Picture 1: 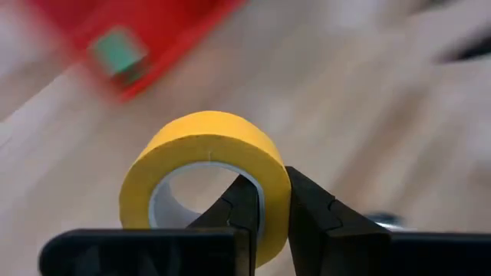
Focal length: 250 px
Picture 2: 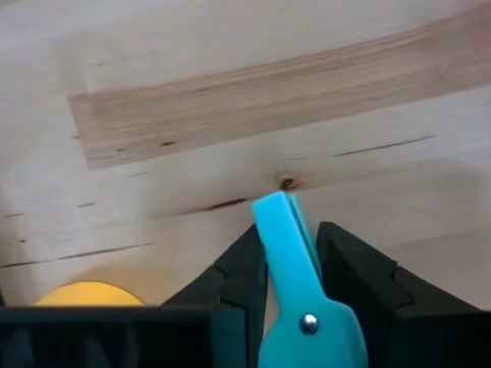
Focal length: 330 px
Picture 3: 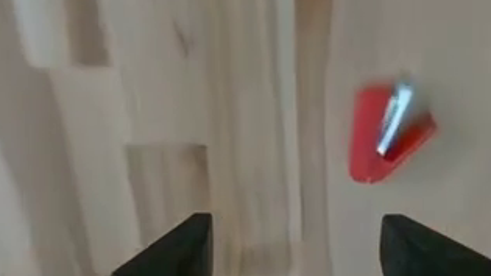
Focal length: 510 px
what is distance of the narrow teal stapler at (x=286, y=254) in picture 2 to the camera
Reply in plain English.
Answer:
Somewhere near 8.5 cm.
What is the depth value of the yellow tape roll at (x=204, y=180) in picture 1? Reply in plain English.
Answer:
Maybe 20.7 cm.
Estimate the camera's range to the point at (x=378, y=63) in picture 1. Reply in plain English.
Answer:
26.4 cm.
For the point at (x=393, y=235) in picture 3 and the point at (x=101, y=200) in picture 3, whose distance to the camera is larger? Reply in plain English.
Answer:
I think the point at (x=101, y=200) in picture 3.
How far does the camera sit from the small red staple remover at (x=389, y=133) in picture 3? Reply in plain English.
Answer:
Estimated at 22.8 cm.
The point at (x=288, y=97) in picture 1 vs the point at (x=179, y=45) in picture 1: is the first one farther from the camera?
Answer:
yes
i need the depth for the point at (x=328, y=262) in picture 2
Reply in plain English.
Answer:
9.0 cm from the camera.
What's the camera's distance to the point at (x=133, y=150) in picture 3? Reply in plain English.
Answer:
25.6 cm, roughly.
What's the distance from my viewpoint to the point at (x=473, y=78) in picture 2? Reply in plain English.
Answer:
The point at (x=473, y=78) in picture 2 sits about 9.1 cm away.
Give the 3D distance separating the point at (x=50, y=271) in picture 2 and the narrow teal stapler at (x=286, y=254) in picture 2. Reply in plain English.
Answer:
Around 8.9 cm, point to point.
